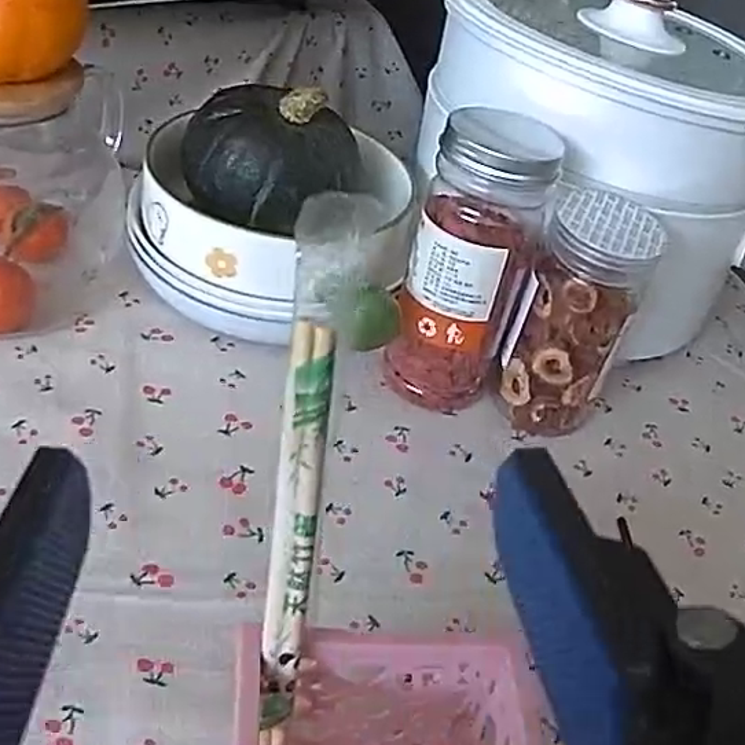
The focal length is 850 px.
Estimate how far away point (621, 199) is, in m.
0.40
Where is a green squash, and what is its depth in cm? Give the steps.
Pixel: (260, 147)
Edge pixels: (192, 200), (333, 113)
Span in pixels = sqrt((333 - 192)**2 + (200 - 113)**2) = 166 px
Actual span ~ 9.2 cm
Depth = focal length * actual span / span in pixels = 850 * 9.2 / 166 = 47.1 cm
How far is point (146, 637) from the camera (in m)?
0.29
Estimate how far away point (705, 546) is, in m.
0.37
